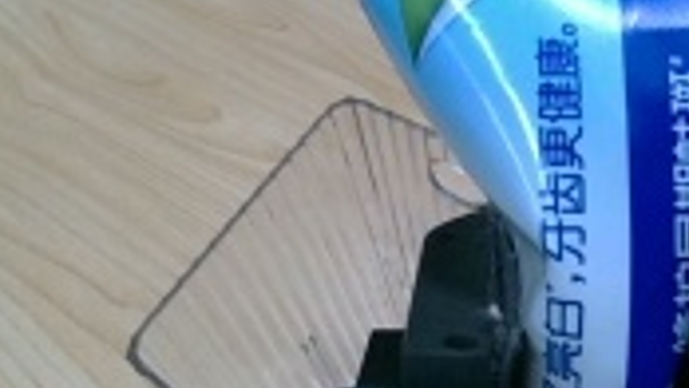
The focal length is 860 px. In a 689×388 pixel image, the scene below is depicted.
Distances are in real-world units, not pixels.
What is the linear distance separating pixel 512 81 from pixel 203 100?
0.363 m

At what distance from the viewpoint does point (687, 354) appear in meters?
0.077

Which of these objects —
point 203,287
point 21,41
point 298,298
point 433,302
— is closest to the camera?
point 433,302

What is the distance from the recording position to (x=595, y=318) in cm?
7.7

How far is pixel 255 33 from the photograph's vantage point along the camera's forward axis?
456mm

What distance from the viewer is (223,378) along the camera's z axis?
0.242 meters

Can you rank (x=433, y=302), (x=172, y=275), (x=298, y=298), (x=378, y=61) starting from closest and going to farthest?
(x=433, y=302) → (x=298, y=298) → (x=172, y=275) → (x=378, y=61)

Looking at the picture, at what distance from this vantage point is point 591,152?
0.075m

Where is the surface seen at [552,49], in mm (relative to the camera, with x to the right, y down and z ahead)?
(18, -13, 75)

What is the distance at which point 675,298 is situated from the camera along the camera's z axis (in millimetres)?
75

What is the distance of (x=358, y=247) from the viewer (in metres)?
0.266

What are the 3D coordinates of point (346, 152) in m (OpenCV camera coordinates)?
(0.002, -0.011, 0.247)

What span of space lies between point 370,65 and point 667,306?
35.7 cm

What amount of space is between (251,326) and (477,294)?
0.165 meters

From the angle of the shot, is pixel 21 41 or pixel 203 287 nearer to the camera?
pixel 203 287

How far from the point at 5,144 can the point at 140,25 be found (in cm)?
9.1

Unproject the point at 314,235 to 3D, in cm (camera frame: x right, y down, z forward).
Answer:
(-0.7, 1.2, 25.0)

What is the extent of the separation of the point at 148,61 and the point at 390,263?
0.225 metres

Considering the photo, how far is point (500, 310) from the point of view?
0.276 ft

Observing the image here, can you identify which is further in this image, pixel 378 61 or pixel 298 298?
pixel 378 61

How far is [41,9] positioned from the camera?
0.500 metres

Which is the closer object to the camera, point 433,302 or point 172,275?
point 433,302
